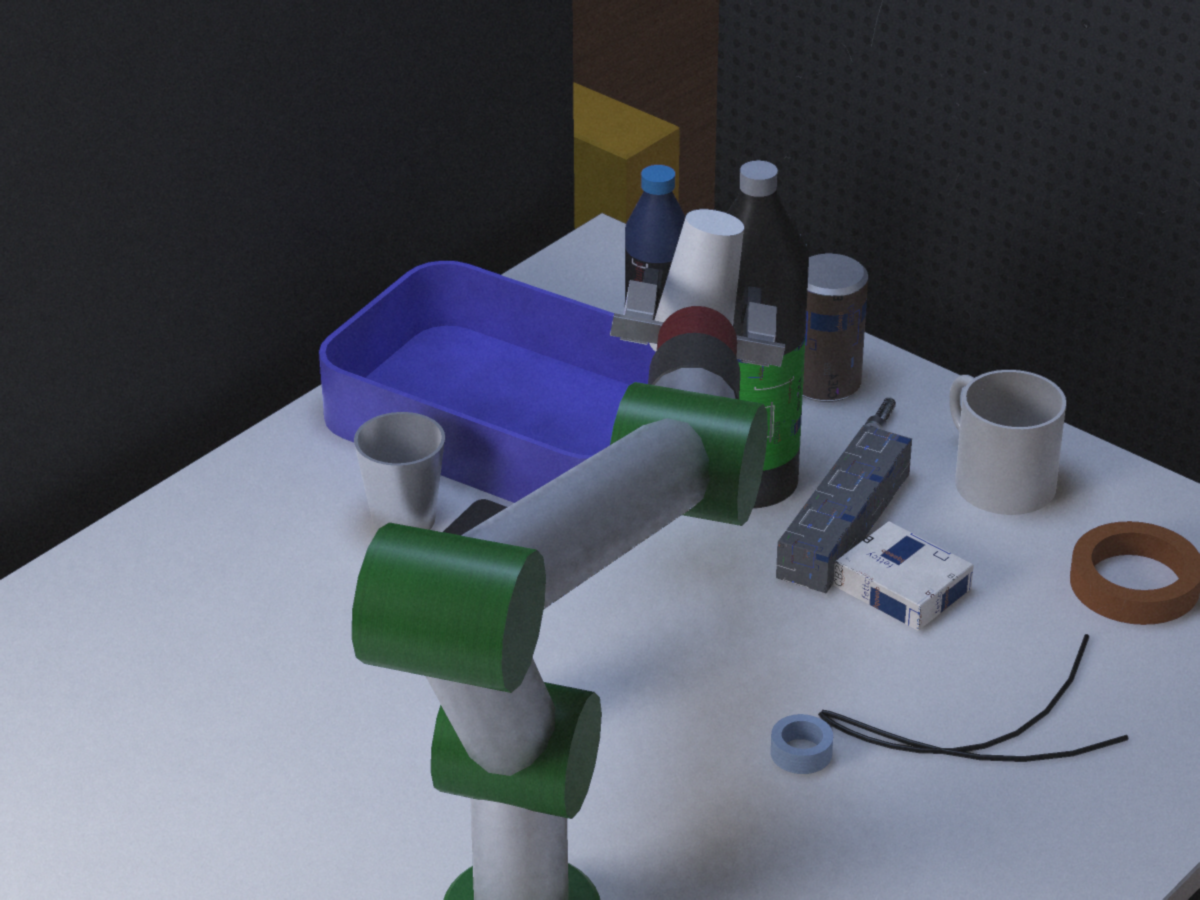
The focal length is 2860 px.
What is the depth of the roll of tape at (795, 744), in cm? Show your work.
Real size ≈ 4.7 cm
Endpoints: (771, 744), (832, 744)
Size in the image = 832 − 771 = 61 px
Depth = focal length × real size ÷ size in the image = 2860 × 4.7 ÷ 61 = 220.4 cm
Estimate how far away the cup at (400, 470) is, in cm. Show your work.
Real size ≈ 6.6 cm
Endpoints: (361, 471), (440, 470)
Size in the image = √((440 − 361)² + (471 − 470)²) = 79 px
Depth = focal length × real size ÷ size in the image = 2860 × 6.6 ÷ 79 = 238.9 cm
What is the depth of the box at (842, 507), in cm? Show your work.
Real size ≈ 5.7 cm
Endpoints: (816, 489), (871, 527)
Size in the image = √((871 − 816)² + (527 − 489)²) = 67 px
Depth = focal length × real size ÷ size in the image = 2860 × 5.7 ÷ 67 = 243.3 cm
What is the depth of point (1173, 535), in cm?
239.4
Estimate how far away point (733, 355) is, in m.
2.119
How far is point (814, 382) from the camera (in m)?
2.577
